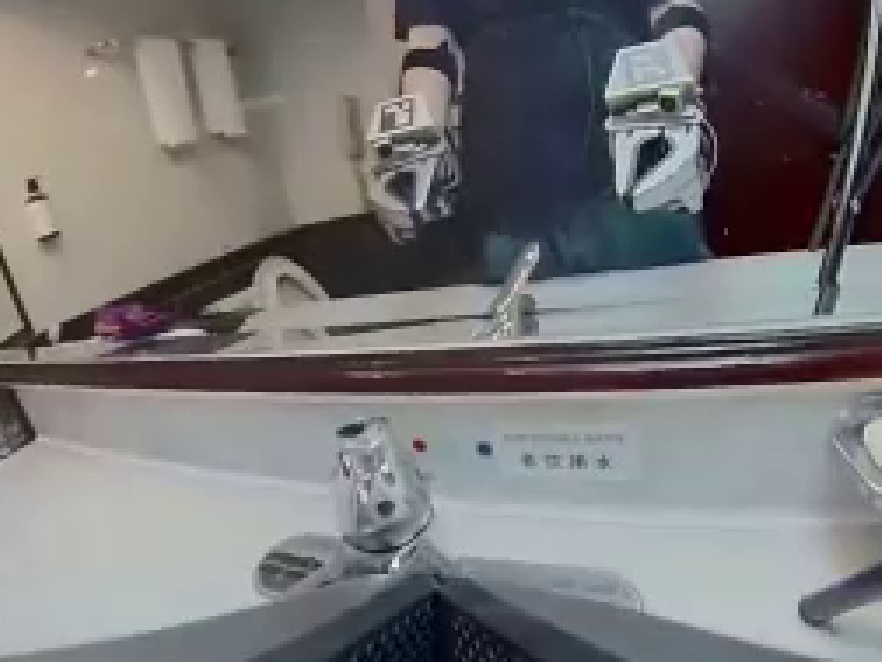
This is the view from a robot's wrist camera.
### will need to grip the faucet handle at (383, 502), how wide is it
I need it in centimeters. Just the number.
4.9

### Compute the depth of the faucet handle at (383, 502) in camera coordinates. I need it in centimeters. Just the number.
26.7

### What is the maximum extent of the faucet handle at (383, 502)? I need it in centimeters. Just the number.
7.2

